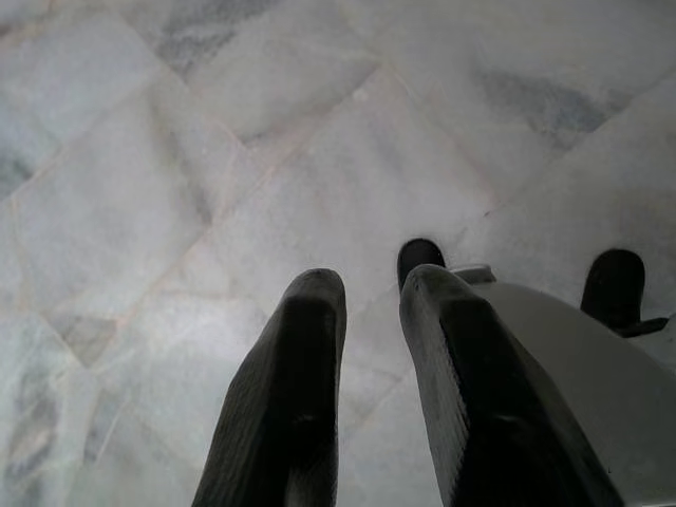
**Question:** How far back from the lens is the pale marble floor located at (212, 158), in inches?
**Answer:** 27.1 in

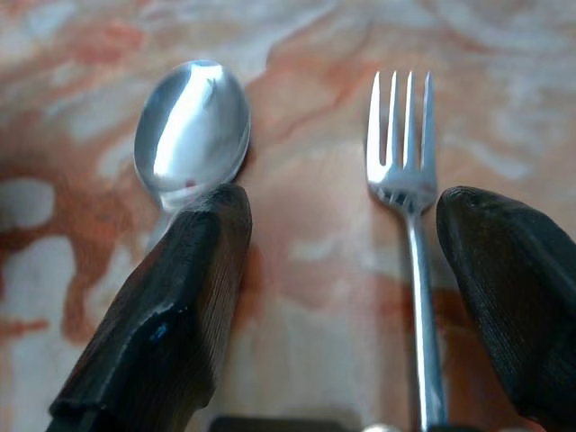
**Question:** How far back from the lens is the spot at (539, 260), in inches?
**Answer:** 2.4 in

